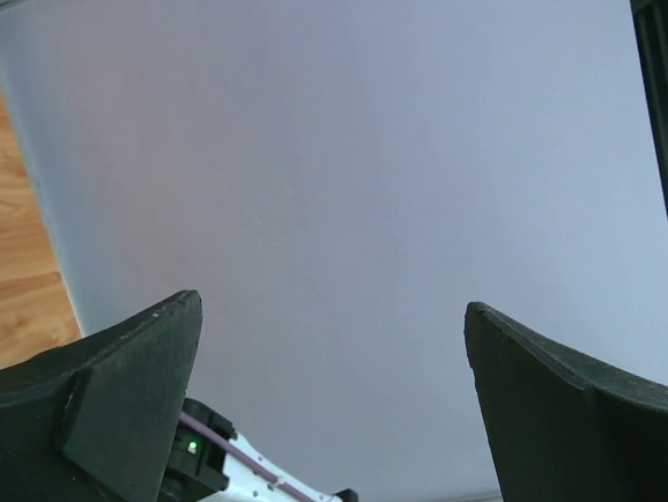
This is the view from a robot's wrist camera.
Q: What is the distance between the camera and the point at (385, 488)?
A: That's 78.8 cm.
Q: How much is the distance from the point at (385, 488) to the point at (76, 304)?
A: About 62.1 cm, straight-line.
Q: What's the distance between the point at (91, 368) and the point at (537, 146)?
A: Approximately 70.5 cm.
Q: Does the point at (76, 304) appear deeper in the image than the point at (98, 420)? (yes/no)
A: yes
